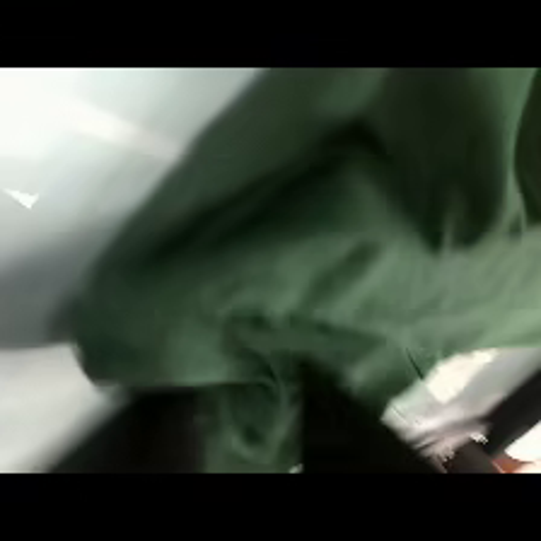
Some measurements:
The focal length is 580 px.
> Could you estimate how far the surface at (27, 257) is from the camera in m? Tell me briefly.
Looks like 0.118 m.
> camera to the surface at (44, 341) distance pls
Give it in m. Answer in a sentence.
It's about 0.140 m away.
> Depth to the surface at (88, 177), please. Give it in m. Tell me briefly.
About 0.112 m from the camera.
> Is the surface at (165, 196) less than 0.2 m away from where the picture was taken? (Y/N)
Y
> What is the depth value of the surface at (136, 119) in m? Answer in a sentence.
That's 0.108 m.
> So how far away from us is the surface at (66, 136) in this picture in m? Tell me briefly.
Maybe 0.103 m.
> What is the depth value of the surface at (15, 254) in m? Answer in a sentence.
I'd estimate 0.116 m.
